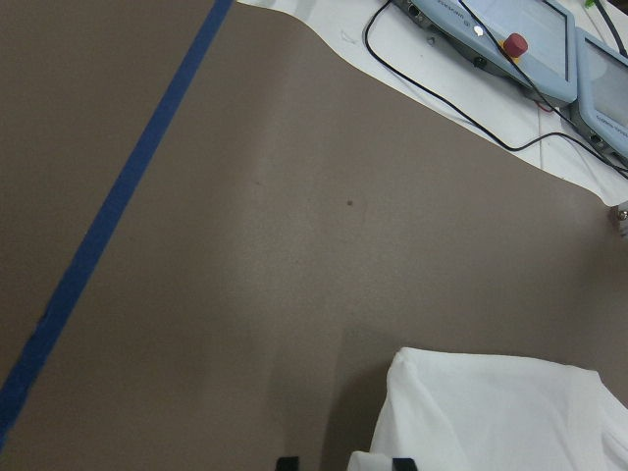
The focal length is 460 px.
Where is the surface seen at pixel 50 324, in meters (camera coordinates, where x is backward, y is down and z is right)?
(-0.191, 0.036, -0.110)

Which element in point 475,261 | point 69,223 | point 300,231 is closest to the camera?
point 69,223

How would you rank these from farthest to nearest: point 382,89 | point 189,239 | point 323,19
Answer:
point 323,19
point 382,89
point 189,239

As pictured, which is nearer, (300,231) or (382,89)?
(300,231)

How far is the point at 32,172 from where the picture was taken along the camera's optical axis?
212mm

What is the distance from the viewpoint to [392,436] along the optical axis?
0.213 m

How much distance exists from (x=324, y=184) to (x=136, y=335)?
13.9 centimetres

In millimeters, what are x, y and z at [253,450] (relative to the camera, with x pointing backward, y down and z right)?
(-204, 95, -27)

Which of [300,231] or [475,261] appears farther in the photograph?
[475,261]

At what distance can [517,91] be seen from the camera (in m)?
0.622

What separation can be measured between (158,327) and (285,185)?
0.108 metres

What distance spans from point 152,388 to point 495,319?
0.213 metres

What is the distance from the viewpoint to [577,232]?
14.70 inches

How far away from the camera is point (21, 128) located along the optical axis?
21.8 cm

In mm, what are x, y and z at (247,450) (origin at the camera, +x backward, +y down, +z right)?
(-203, 95, -30)

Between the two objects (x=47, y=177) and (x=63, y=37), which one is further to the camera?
(x=63, y=37)

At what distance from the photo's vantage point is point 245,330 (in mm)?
225

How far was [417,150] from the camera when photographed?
331 millimetres

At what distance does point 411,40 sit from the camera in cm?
56.6

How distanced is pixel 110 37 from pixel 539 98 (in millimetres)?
558

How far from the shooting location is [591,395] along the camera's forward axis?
305 millimetres

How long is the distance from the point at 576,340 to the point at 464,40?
40.3 centimetres

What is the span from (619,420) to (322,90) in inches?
11.92
